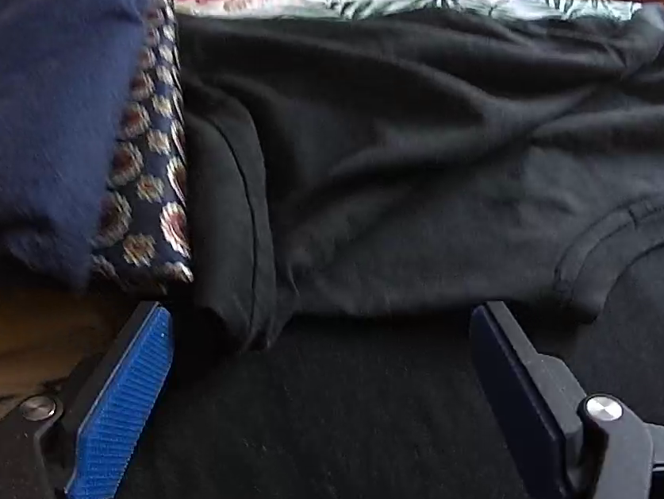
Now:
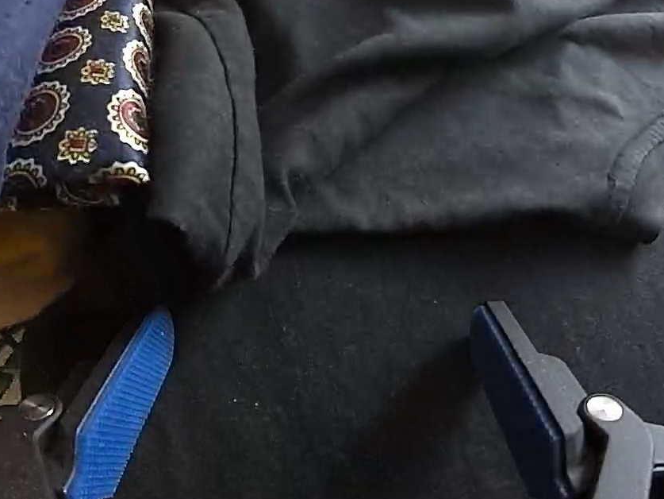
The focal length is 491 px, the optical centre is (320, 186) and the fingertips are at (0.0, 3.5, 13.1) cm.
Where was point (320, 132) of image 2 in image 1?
[317, 233]
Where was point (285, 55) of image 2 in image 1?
[290, 164]
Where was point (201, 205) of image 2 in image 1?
[234, 298]
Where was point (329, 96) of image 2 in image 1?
[325, 202]
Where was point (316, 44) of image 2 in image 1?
[316, 155]
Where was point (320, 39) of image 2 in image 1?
[319, 150]
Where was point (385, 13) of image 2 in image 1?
[374, 125]
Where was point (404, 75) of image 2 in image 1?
[388, 182]
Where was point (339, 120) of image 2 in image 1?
[333, 223]
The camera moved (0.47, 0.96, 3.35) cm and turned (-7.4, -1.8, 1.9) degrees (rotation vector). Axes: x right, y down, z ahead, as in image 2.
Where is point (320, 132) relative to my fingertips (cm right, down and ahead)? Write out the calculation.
In image 1: (317, 233)
Lens distortion: small
Corrected for the turn = (317, 233) rotated by (7.4, 1.8, -1.9) degrees = (333, 169)
Parallax in y = 169 - 132 = 37 px
Pixels from centre = 169 - 186 = -17 px
Depth = (focal length · move down - pixels from centre · move ahead) / parallax = (491 · 0.96 - (-17) · 3.35) / 37 = (471.36 - (-56.95)) / 37 = 528.31 / 37 = 14.3 cm
Right of the camera = (x - centre x) · depth / focal length = (320 - 320) · 14.3 / 491 = 0.0 cm
Down from the camera = (y - centre y) · depth / focal length = (132 - 186) · 14.3 / 491 = -1.6 cm
From the fingertips = (right, down, depth) - fingertips = (0.0, -1.6, 14.3) - (0.0, 3.5, 13.1) = (0.0, -5.1, 1.2) cm
Between the fingers? no
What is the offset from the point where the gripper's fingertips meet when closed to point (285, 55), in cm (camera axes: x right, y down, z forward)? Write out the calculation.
In image 1: (290, 164)
Lens distortion: too large to triangulate
Depth ≈ 16.0 cm
Right of the camera = (x - centre x) · depth / focal length = (285 - 320) · 16.0 / 491 = -1.1 cm
Down from the camera = (y - centre y) · depth / focal length = (55 - 186) · 16.0 / 491 = -4.3 cm
From the fingertips = (right, down, depth) - fingertips = (-1.1, -4.3, 16.0) - (0.0, 3.5, 13.1) = (-1.1, -7.8, 2.9) cm
Between the fingers? no
